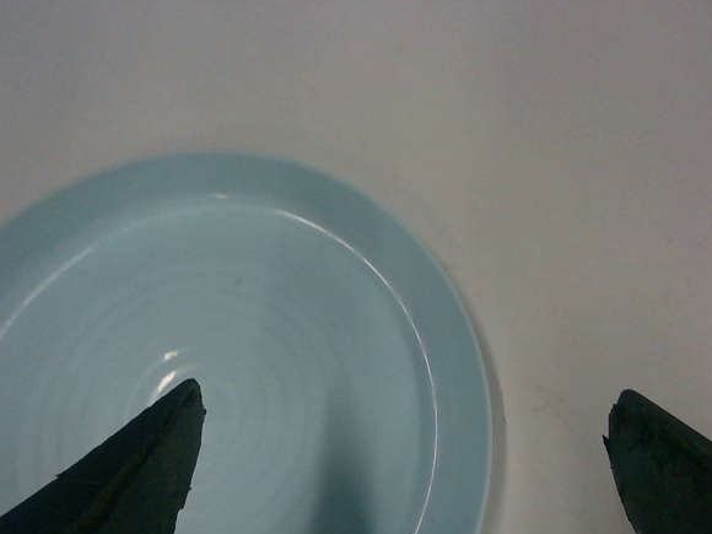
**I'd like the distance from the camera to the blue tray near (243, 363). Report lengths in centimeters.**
16.5 cm.

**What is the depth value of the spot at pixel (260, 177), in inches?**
About 7.7 in.

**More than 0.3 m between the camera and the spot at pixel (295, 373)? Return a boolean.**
False

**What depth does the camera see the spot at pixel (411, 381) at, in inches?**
I'd say 6.4 in.

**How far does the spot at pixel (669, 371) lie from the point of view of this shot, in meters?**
About 0.168 m.

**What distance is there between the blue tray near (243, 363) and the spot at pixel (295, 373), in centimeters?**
Around 1.8 cm.

